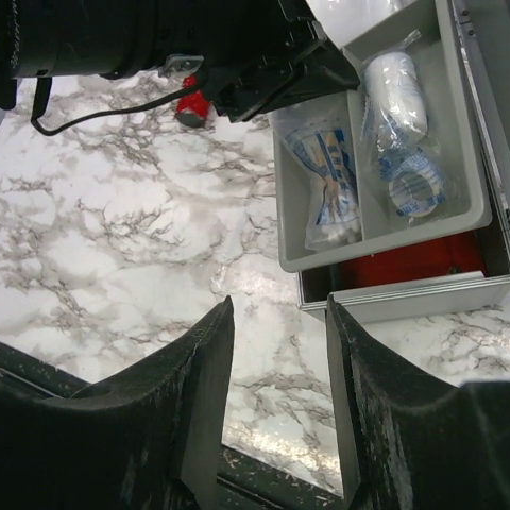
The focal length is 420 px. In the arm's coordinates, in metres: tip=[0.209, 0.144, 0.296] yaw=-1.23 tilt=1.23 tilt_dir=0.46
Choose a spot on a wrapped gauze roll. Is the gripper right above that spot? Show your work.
Wrapped gauze roll: pixel (397, 89)
Spot straight below the gripper: (382, 371)
Offset right in the picture ~ 0.048 m
Offset up in the picture ~ 0.151 m
Picture right, in the arm's axes = (cos(yaw), sin(yaw)) = (cos(-1.23), sin(-1.23)) = (0.334, -0.942)
Picture up, in the arm's axes = (-sin(yaw), cos(yaw)) = (0.942, 0.334)
Move = offset right * picture right + offset up * picture up = 0.048 * (0.334, -0.942) + 0.151 * (0.942, 0.334) = (0.158, 0.005) m
Goal = tip + move = (0.209, 0.144) + (0.158, 0.005) = (0.367, 0.149) m
Length of the move = sqrt(0.158**2 + 0.005**2) = 0.158 m
Lined up (within 0.02 m)? 0.158 >= 0.02, so no
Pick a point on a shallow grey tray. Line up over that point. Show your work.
Shallow grey tray: pixel (378, 245)
Spot straight below the gripper: (382, 371)
Offset right in the picture ~ 0.027 m
Offset up in the picture ~ 0.056 m
Picture right, in the arm's axes = (cos(yaw), sin(yaw)) = (cos(-1.23), sin(-1.23)) = (0.334, -0.942)
Picture up, in the arm's axes = (-sin(yaw), cos(yaw)) = (0.942, 0.334)
Move = offset right * picture right + offset up * picture up = 0.027 * (0.334, -0.942) + 0.056 * (0.942, 0.334) = (0.062, -0.007) m
Goal = tip + move = (0.209, 0.144) + (0.062, -0.007) = (0.271, 0.137) m
Length of the move = sqrt(0.062**2 + (-0.007)**2) = 0.062 m
Already lined up (within 0.02 m)? 0.062 >= 0.02, so no
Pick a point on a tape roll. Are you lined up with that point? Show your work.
Tape roll: pixel (415, 187)
Spot straight below the gripper: (382, 371)
Offset right in the picture ~ 0.051 m
Offset up in the picture ~ 0.088 m
Picture right, in the arm's axes = (cos(yaw), sin(yaw)) = (cos(-1.23), sin(-1.23)) = (0.334, -0.942)
Picture up, in the arm's axes = (-sin(yaw), cos(yaw)) = (0.942, 0.334)
Move = offset right * picture right + offset up * picture up = 0.051 * (0.334, -0.942) + 0.088 * (0.942, 0.334) = (0.100, -0.019) m
Goal = tip + move = (0.209, 0.144) + (0.100, -0.019) = (0.309, 0.125) m
Length of the move = sqrt(0.100**2 + (-0.019)**2) = 0.102 m
Lined up (within 0.02 m)? 0.102 >= 0.02, so no
